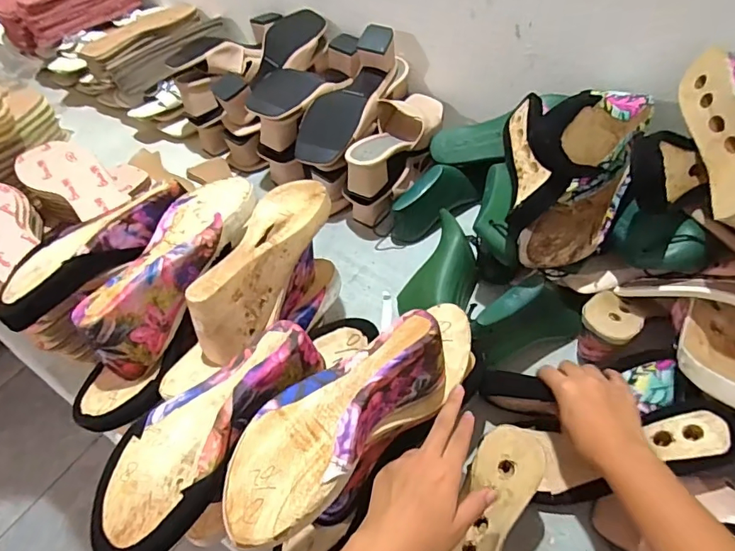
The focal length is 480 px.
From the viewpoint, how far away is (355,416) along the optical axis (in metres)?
0.36

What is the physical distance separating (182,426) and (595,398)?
1.201ft

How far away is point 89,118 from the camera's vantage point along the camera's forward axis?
1023 millimetres

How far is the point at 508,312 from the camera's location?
54.8 cm

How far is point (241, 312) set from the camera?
48.2cm

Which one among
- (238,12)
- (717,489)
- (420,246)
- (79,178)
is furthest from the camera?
(238,12)

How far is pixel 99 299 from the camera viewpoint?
45.9 cm

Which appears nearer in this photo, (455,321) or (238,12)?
(455,321)

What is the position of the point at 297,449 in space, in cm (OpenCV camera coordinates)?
(-5.0, 12.5, 34.5)

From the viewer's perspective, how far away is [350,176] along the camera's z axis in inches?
27.59

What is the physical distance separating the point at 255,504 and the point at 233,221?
0.28m

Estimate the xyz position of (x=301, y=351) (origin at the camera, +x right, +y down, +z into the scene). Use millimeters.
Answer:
(-58, 66, 421)

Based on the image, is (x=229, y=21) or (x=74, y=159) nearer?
(x=74, y=159)

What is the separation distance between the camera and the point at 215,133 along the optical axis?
881mm

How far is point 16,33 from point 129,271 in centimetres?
94.6

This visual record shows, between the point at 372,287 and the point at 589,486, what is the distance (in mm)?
367

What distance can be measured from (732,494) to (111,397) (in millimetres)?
610

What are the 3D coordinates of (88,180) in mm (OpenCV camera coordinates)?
(-362, -123, 623)

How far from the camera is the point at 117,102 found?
100.4 centimetres

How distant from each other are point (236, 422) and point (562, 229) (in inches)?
16.22

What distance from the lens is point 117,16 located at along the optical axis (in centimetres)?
107.9

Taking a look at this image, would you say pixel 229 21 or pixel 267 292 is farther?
pixel 229 21

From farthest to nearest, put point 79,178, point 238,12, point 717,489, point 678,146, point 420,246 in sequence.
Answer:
1. point 238,12
2. point 420,246
3. point 79,178
4. point 678,146
5. point 717,489
